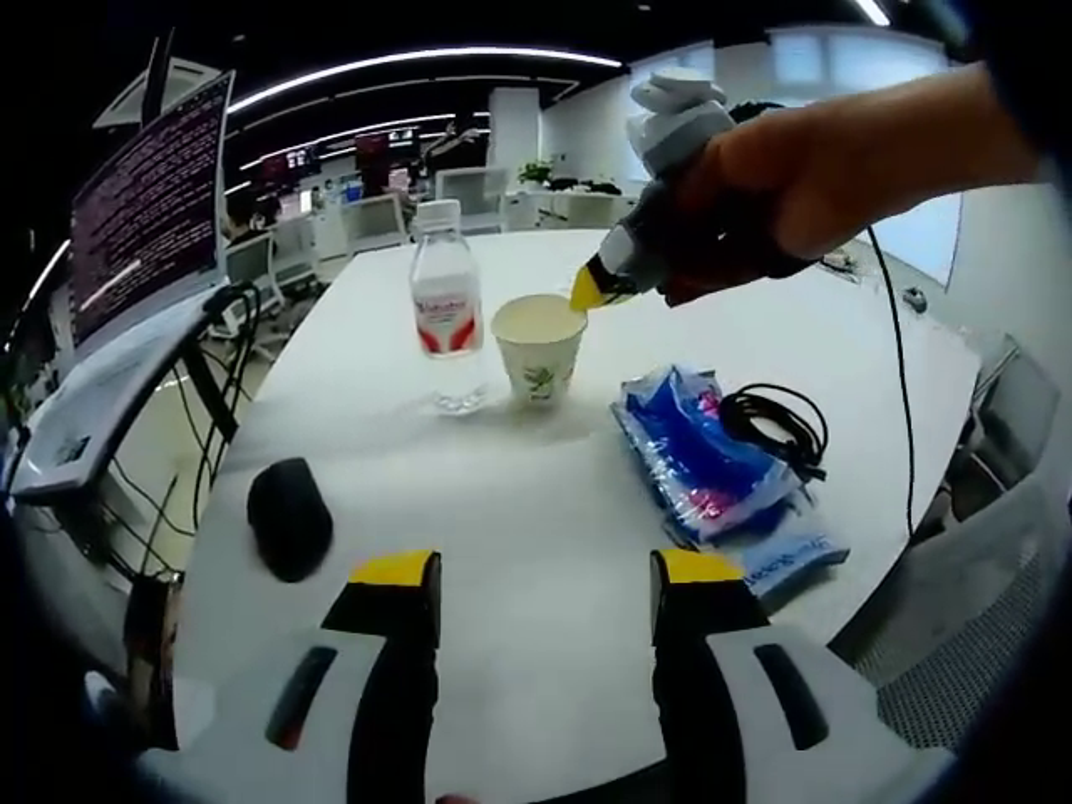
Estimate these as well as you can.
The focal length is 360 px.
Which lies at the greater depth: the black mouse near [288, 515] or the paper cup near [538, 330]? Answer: The paper cup
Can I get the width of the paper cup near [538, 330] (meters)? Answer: Approximately 0.069 meters
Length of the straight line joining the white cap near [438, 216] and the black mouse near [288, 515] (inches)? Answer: Approximately 9.0 inches
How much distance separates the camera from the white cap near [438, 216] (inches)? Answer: Approximately 8.5 inches
